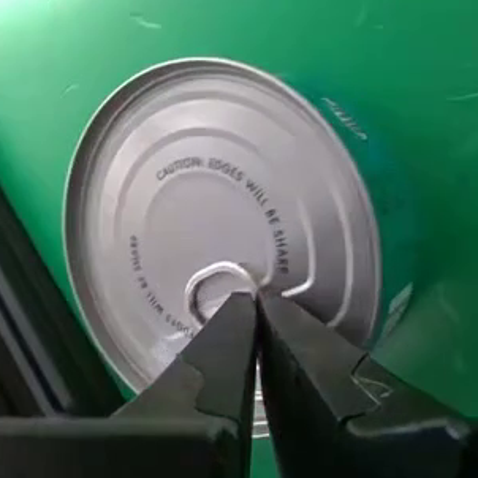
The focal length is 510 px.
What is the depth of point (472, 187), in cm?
10.9
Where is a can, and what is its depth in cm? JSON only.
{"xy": [239, 195], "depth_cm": 11.1}
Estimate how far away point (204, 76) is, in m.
0.110
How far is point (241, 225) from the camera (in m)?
0.111
